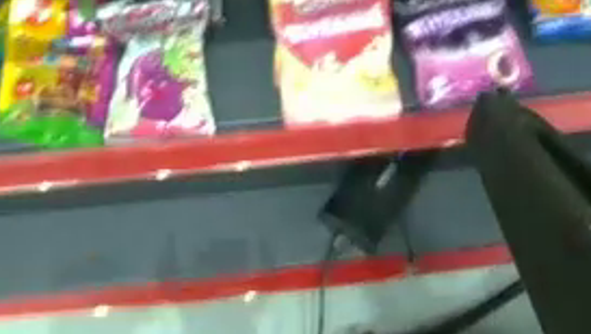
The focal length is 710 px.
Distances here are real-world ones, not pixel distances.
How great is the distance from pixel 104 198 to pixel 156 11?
0.415 metres

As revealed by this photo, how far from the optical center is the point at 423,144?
73.2 cm

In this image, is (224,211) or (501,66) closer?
(501,66)

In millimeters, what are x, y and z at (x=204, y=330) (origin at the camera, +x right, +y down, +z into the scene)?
(-139, 249, 1071)

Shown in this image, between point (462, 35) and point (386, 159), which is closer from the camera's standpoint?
point (462, 35)

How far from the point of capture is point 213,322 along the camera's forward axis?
3.529 ft

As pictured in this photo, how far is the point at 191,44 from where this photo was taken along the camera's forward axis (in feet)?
2.216

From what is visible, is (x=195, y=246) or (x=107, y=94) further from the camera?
(x=195, y=246)

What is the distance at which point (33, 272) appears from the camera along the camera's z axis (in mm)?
973

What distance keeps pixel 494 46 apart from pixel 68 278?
24.87 inches

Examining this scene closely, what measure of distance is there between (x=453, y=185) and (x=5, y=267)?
2.190 ft

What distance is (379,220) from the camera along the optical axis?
1034 mm

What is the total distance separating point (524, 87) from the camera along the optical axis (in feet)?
2.377

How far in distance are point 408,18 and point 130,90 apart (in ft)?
0.919

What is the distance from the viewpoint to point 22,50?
66.0 centimetres

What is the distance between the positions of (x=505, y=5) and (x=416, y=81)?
124mm

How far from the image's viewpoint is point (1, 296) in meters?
0.959

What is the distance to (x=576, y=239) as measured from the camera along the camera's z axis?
0.351ft

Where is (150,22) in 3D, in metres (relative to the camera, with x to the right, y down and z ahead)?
(-0.141, -0.140, 0.679)

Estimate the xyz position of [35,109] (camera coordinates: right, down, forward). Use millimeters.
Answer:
(-243, -53, 636)

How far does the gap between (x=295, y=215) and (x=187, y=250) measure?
0.164 metres
